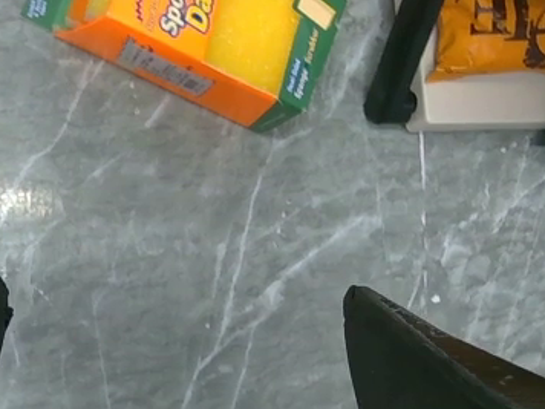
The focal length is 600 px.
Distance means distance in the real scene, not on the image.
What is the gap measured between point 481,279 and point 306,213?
14.3cm

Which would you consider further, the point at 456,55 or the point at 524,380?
the point at 456,55

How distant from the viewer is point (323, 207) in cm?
40.1

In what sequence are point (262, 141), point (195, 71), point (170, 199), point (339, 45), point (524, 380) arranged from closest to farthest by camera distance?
point (524, 380) → point (195, 71) → point (170, 199) → point (262, 141) → point (339, 45)

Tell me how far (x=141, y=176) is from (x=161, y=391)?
0.129m

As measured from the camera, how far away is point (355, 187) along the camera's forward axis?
411mm

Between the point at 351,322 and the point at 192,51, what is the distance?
19.9 centimetres

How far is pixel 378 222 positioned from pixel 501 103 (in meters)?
0.114

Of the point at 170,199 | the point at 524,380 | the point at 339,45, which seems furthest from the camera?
the point at 339,45

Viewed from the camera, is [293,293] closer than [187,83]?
No

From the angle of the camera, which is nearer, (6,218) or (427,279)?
(6,218)

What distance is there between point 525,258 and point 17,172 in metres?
0.359

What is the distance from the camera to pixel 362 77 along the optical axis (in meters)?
0.419

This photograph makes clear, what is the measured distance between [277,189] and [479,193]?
156mm

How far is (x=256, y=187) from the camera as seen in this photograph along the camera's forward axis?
38.4cm

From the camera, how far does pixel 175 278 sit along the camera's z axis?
359mm

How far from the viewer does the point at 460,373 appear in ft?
0.303

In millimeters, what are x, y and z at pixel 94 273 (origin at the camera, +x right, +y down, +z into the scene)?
(-104, 40, 341)

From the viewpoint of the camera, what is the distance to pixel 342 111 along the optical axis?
1.348ft

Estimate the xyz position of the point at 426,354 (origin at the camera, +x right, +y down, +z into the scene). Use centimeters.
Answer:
(2.5, 2.4, 10.0)

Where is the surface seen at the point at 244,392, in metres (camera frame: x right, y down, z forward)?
(-0.018, 0.117, 0.371)

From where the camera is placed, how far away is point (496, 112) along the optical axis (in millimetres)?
422

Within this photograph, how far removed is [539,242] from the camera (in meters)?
0.467
